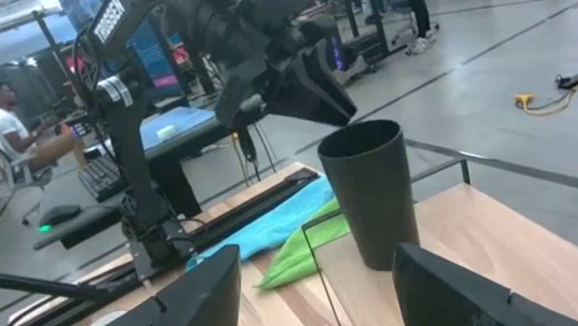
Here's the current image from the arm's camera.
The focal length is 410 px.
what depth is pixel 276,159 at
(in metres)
3.78 m
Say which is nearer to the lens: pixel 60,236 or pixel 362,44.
Pixel 60,236
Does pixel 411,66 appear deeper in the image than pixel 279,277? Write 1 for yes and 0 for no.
1
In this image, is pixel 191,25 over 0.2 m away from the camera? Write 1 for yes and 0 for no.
1
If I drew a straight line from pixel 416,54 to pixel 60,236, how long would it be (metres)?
4.86 m
